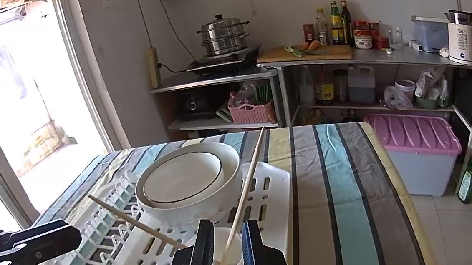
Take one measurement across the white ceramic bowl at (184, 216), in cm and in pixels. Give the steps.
True size ≈ 13.9 cm
Opposite edges: (139, 204), (241, 170)
Size in pixels = √((241 - 139)² + (204 - 170)²) = 108 px
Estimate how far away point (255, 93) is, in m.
1.22
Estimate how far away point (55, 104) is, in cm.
266.8
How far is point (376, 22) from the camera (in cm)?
107.3
